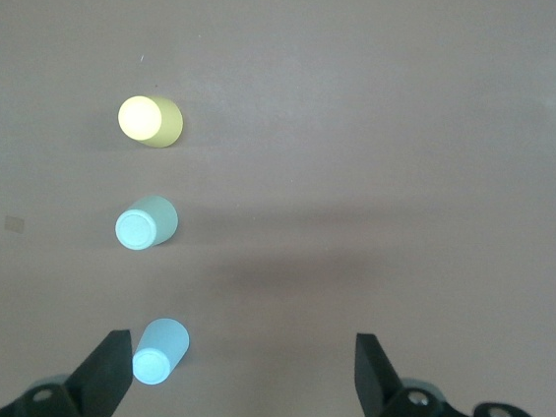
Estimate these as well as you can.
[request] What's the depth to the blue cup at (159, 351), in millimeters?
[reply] The blue cup at (159, 351) lies at roughly 525 mm from the camera.
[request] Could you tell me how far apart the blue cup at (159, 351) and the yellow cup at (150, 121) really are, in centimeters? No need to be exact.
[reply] The blue cup at (159, 351) and the yellow cup at (150, 121) sit about 31 cm from each other.
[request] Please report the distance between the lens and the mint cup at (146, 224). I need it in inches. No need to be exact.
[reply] The range from the camera to the mint cup at (146, 224) is 20 in.
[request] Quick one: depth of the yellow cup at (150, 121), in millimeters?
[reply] Relative to the camera, the yellow cup at (150, 121) sits at a depth of 488 mm.
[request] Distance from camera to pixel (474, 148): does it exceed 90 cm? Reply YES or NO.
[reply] NO.
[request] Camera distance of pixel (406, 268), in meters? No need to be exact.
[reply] The camera is separated from pixel (406, 268) by 0.61 m.
